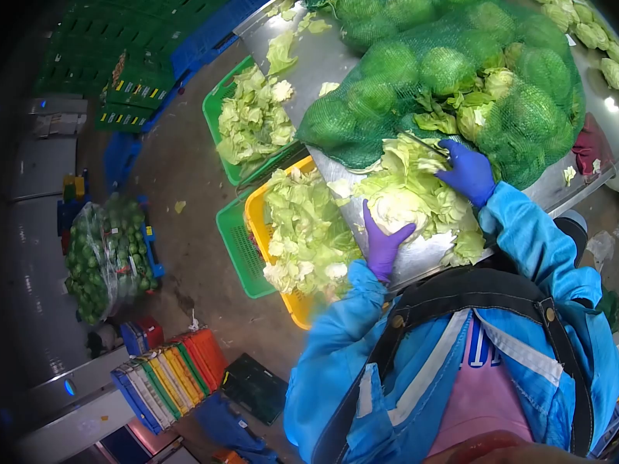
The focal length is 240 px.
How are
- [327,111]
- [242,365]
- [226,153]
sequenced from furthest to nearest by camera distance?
1. [242,365]
2. [226,153]
3. [327,111]

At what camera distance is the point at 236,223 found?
135.5cm

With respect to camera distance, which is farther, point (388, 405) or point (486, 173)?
point (486, 173)

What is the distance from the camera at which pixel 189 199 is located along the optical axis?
175.4cm

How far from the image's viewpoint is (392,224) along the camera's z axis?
41.6 centimetres

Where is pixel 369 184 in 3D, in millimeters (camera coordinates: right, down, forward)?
(136, -110, 527)

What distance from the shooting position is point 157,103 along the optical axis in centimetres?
153.2

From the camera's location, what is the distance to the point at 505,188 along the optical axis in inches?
10.49

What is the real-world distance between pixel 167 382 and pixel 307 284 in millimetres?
1490

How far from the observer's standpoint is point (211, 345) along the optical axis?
1.816m

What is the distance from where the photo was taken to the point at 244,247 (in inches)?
54.89

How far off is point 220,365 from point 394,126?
84.93 inches

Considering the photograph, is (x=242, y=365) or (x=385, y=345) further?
(x=242, y=365)

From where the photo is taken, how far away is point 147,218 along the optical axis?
200.2cm

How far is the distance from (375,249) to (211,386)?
6.637 feet

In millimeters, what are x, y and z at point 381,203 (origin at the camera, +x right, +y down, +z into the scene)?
(136, -55, 435)

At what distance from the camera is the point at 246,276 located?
52.86 inches

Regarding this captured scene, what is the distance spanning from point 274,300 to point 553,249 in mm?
1556

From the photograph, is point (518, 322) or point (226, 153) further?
point (226, 153)

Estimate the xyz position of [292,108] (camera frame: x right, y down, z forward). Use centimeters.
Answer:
(-5.0, -34.2, 59.6)

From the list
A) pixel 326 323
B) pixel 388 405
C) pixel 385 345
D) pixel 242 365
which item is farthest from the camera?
pixel 242 365

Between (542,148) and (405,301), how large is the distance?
0.390 m

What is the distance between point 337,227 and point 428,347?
528 mm
